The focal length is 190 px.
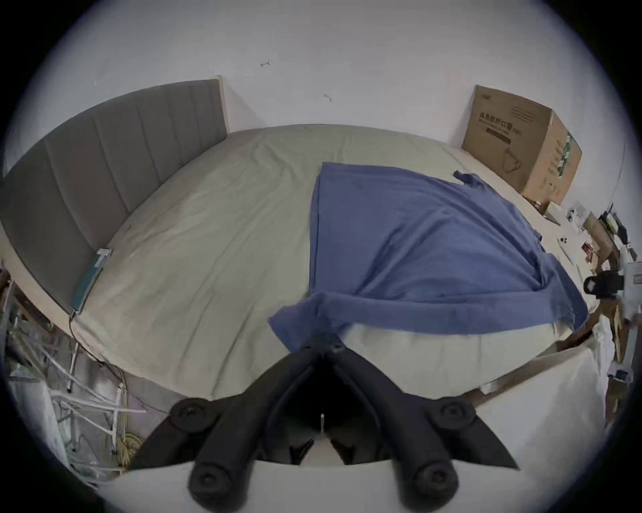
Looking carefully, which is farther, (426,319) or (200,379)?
(426,319)

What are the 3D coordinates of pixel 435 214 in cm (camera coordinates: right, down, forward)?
(20.7, -7.9, 30.1)

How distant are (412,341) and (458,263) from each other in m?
0.150

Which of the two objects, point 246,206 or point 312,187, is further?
point 312,187

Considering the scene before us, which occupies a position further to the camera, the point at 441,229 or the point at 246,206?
the point at 246,206

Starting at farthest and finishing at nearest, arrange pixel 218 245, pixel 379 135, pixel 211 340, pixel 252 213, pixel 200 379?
pixel 379 135, pixel 252 213, pixel 218 245, pixel 211 340, pixel 200 379

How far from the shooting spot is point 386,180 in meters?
0.385

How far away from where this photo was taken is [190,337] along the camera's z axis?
0.162 metres

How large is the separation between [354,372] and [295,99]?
1180mm

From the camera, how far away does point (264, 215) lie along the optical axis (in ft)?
0.982

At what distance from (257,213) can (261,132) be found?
76.7 centimetres

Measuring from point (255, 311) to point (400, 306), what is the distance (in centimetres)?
15.0

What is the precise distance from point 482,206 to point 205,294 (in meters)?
0.563

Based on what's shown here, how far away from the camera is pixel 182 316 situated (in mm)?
177

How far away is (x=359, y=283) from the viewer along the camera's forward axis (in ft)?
0.703

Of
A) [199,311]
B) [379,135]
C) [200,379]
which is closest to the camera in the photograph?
[200,379]

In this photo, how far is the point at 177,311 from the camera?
0.180 m

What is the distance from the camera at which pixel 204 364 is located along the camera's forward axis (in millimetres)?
145

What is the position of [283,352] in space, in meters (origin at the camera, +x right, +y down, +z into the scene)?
(-0.036, 0.089, 0.162)

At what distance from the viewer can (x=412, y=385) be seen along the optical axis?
0.134 m

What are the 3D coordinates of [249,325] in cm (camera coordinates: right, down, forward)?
(-7.4, 6.9, 17.8)

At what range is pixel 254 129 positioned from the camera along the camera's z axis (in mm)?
887

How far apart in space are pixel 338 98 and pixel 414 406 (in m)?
1.190
